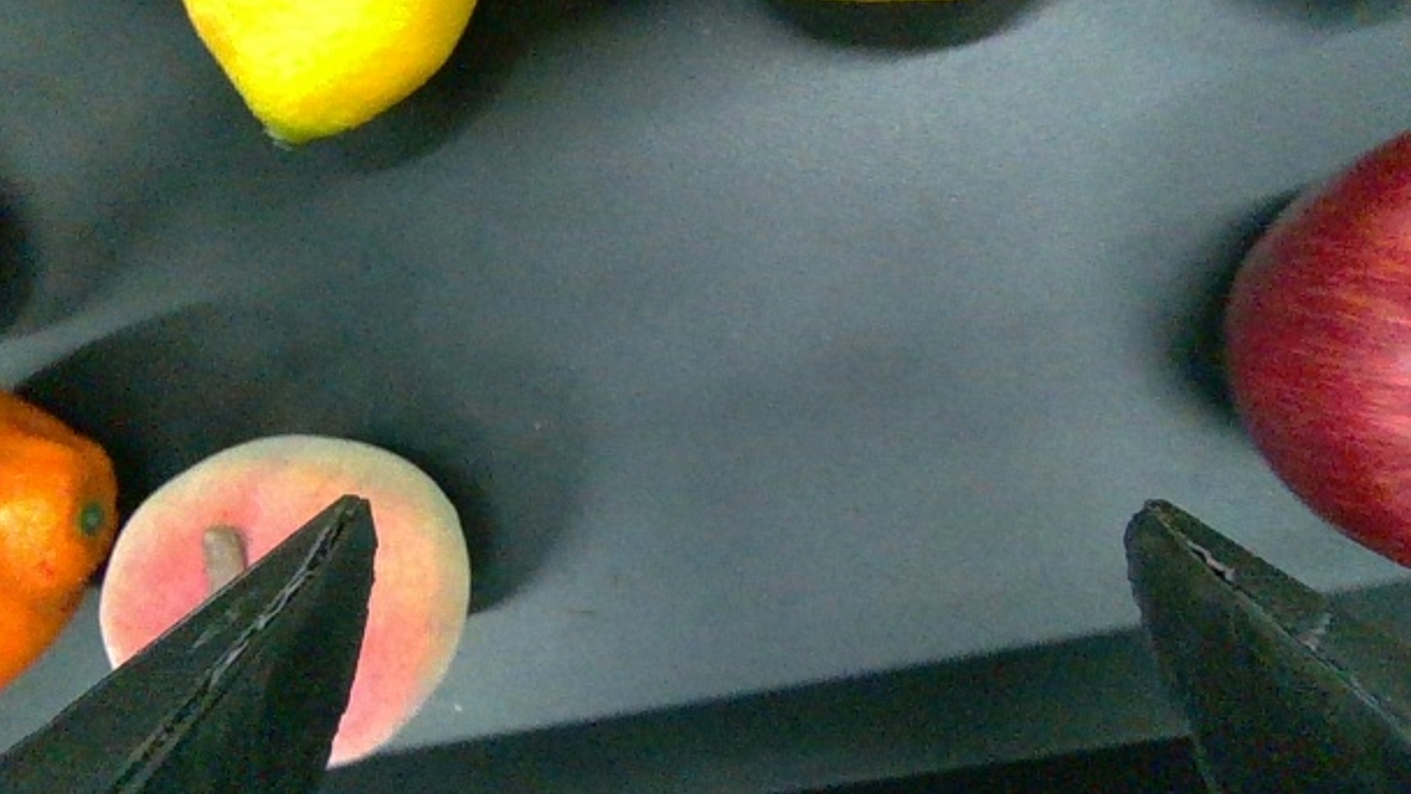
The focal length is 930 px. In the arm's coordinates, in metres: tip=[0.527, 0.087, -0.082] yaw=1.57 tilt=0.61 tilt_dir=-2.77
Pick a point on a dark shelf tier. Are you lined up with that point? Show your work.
Dark shelf tier: pixel (808, 342)
Spot straight below the gripper: (824, 440)
Error right in the picture ≈ -0.003 m
Error up in the picture ≈ 0.023 m
Picture right, in the arm's axes = (cos(yaw), sin(yaw)) = (cos(1.57), sin(1.57)) = (0.001, 1.000)
Picture up, in the arm's axes = (-sin(yaw), cos(yaw)) = (-1.000, 0.001)
Move = error right * picture right + error up * picture up = -0.003 * (0.001, 1.000) + 0.023 * (-1.000, 0.001) = (-0.023, -0.003) m
Goal = tip + move = (0.527, 0.087) + (-0.023, -0.003) = (0.504, 0.084) m
Length of the move = sqrt((-0.023)^2 + (-0.003)^2) = 0.023 m
Lined up (within 0.02 m)? 0.023 >= 0.02, so no
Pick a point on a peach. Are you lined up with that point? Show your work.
Peach: pixel (400, 590)
Spot straight below the gripper: (824, 440)
Error right in the picture ≈ -0.091 m
Error up in the picture ≈ -0.034 m
Picture right, in the arm's axes = (cos(yaw), sin(yaw)) = (cos(1.57), sin(1.57)) = (0.001, 1.000)
Picture up, in the arm's axes = (-sin(yaw), cos(yaw)) = (-1.000, 0.001)
Move = error right * picture right + error up * picture up = -0.091 * (0.001, 1.000) + (-0.034) * (-1.000, 0.001) = (0.034, -0.091) m
Goal = tip + move = (0.527, 0.087) + (0.034, -0.091) = (0.561, -0.004) m
Length of the move = sqrt(0.034^2 + (-0.091)^2) = 0.097 m
Lined up (within 0.02 m)? 0.097 >= 0.02, so no
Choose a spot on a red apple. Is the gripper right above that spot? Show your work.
Red apple: pixel (1330, 351)
Spot straight below the gripper: (824, 440)
Error right in the picture ≈ 0.085 m
Error up in the picture ≈ 0.021 m
Picture right, in the arm's axes = (cos(yaw), sin(yaw)) = (cos(1.57), sin(1.57)) = (0.001, 1.000)
Picture up, in the arm's axes = (-sin(yaw), cos(yaw)) = (-1.000, 0.001)
Move = error right * picture right + error up * picture up = 0.085 * (0.001, 1.000) + 0.021 * (-1.000, 0.001) = (-0.021, 0.085) m
Goal = tip + move = (0.527, 0.087) + (-0.021, 0.085) = (0.506, 0.172) m
Length of the move = sqrt((-0.021)^2 + 0.085^2) = 0.088 m
Lined up (within 0.02 m)? 0.088 >= 0.02, so no
